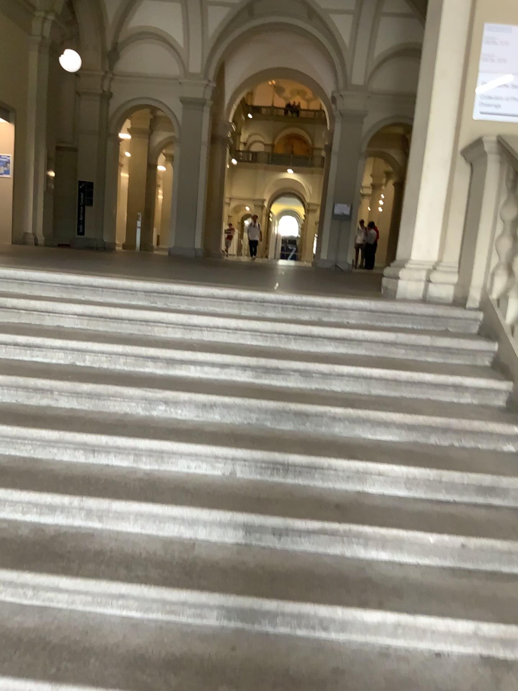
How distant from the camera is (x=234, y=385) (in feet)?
9.62

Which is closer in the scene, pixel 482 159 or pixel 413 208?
pixel 482 159

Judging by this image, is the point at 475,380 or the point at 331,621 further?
the point at 475,380

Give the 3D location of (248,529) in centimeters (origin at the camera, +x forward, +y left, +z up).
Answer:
(222, 4, -74)

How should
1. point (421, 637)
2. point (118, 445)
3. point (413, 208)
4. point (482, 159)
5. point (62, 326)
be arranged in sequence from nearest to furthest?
point (421, 637), point (118, 445), point (62, 326), point (482, 159), point (413, 208)

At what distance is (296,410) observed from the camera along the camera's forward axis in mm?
2828

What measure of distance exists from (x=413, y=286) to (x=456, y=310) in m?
0.42

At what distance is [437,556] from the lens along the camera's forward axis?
2182 mm

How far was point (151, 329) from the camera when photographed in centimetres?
327

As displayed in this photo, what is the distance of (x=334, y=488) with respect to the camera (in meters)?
2.42

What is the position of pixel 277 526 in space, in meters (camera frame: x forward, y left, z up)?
(2.22, -0.08, -0.72)

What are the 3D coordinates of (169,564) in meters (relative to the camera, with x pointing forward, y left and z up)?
(2.04, 0.31, -0.80)

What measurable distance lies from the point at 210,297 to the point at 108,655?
212cm

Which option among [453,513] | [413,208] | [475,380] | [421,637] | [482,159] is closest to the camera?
[421,637]

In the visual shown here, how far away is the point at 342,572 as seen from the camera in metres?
2.07

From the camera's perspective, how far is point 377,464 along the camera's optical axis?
2564mm

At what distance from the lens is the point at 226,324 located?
334cm

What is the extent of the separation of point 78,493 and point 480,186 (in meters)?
2.88

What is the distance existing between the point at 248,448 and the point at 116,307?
132 cm

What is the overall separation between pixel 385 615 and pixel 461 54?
364cm

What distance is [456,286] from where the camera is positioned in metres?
3.85

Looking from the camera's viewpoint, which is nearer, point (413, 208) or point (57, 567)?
point (57, 567)

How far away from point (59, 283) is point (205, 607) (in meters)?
2.44
